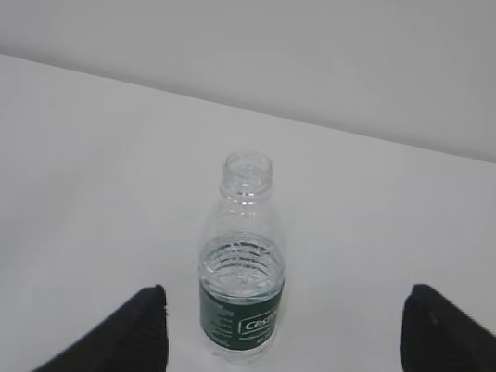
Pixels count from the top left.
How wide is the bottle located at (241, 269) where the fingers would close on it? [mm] 56 millimeters
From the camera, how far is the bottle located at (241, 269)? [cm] 29.5 centimeters
